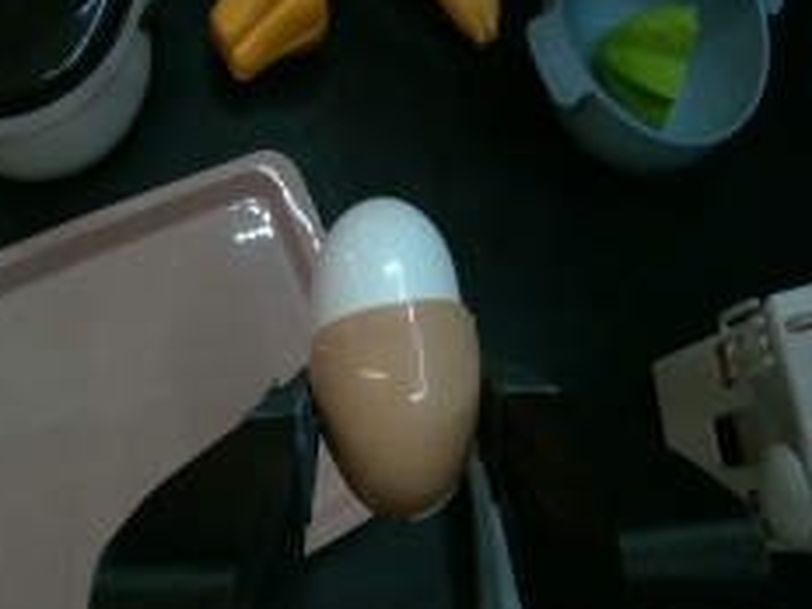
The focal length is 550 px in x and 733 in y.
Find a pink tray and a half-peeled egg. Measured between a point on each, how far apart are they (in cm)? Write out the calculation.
Pink tray: pixel (117, 348), depth ≈ 25.3 cm
Half-peeled egg: pixel (397, 355), depth ≈ 11.2 cm
Difference in the image plane ≈ 12.2 cm
Depth difference = 25.3 − 11.2 = 14.1 cm
Total distance = √(difference in the image plane² + depth difference²) = √(12.2² + 14.1²) = 18.6 cm
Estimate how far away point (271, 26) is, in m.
0.269
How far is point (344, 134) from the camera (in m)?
0.298
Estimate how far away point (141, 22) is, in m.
0.245
